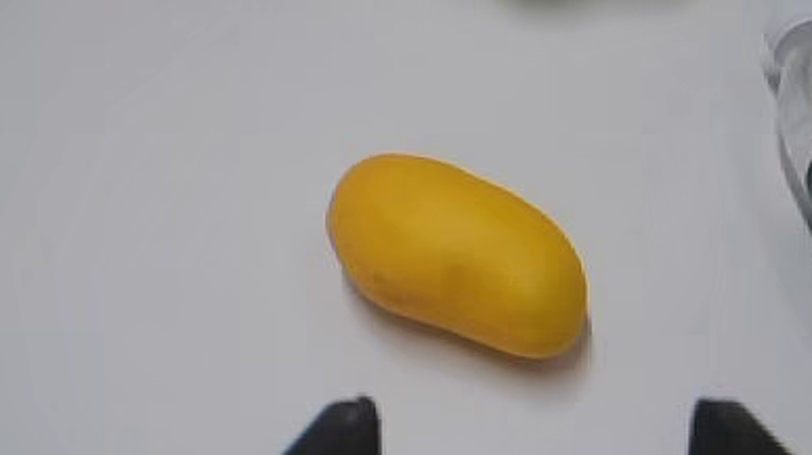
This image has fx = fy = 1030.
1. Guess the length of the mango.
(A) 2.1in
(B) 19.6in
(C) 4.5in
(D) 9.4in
(C)
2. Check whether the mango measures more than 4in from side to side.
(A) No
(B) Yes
(A)
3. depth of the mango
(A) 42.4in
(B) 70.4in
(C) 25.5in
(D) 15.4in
(D)
